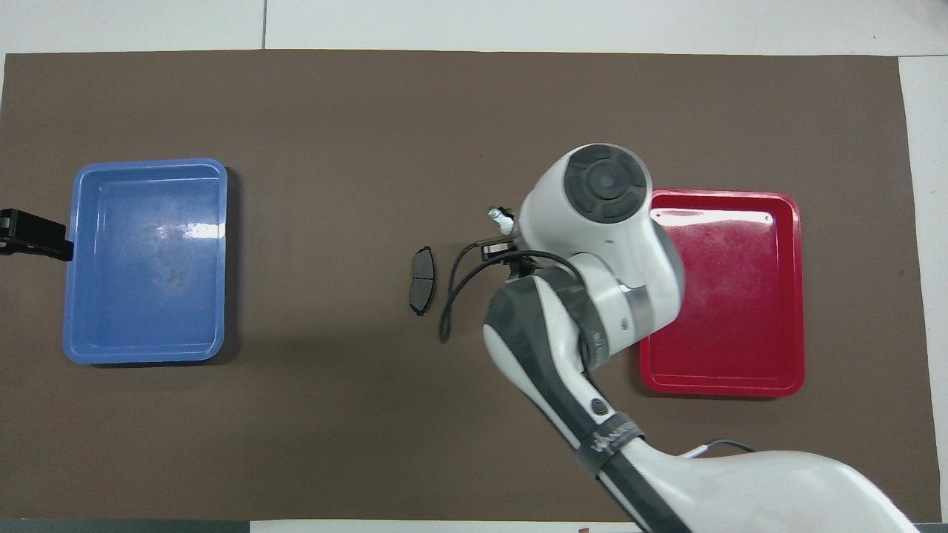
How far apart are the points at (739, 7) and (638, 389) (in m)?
0.706
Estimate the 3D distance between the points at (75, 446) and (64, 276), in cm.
27.7
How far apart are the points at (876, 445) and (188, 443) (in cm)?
111.2
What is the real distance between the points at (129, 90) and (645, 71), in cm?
90.5
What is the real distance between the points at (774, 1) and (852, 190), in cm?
36.6
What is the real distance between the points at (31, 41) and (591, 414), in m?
1.156
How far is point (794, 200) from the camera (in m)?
0.858
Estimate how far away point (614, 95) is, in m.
0.888
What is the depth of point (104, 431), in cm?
82.2
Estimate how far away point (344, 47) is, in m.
0.895
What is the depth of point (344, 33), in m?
0.903
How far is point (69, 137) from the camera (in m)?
0.885
